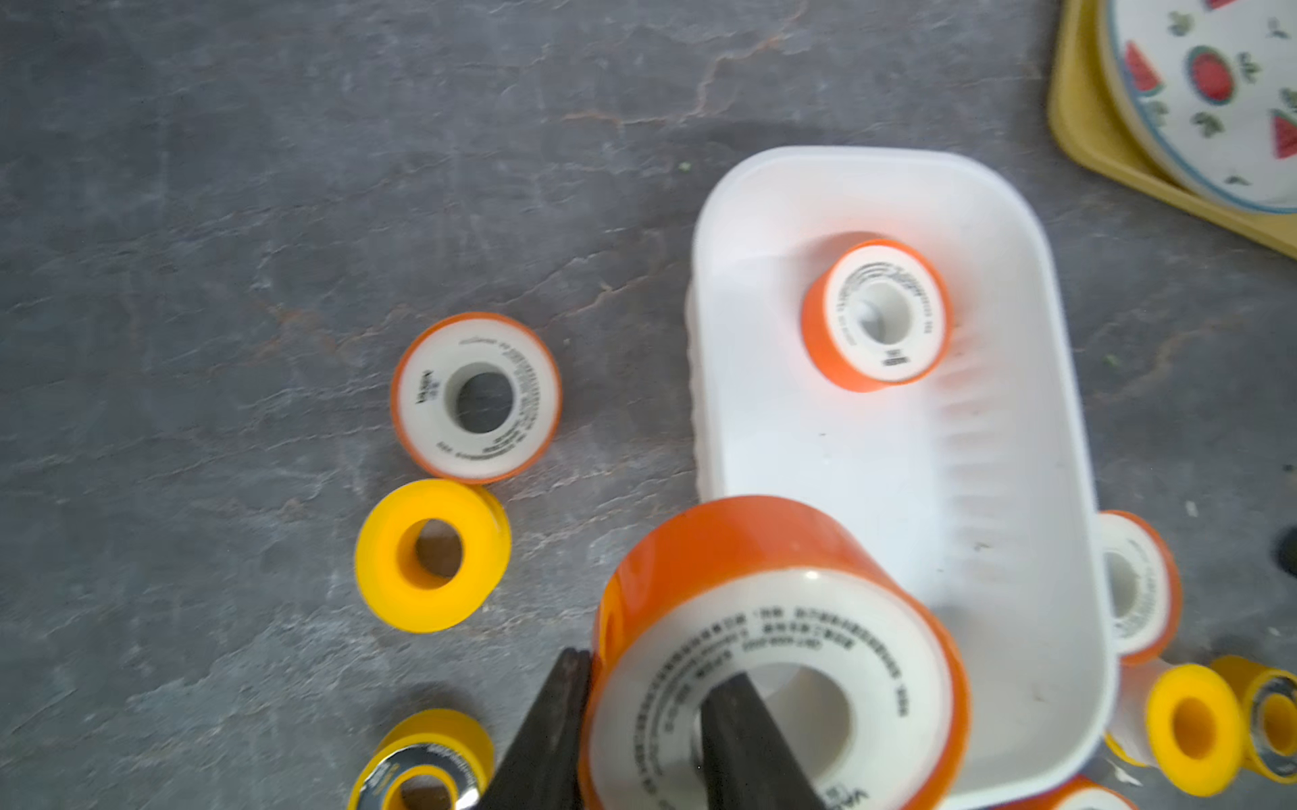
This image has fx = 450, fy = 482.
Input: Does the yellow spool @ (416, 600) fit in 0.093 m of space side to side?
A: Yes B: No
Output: A
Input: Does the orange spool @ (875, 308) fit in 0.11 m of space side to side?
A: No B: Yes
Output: B
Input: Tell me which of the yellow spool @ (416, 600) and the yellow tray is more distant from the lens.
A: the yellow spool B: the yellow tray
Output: B
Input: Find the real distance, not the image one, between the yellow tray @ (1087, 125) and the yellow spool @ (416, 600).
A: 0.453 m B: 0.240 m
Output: A
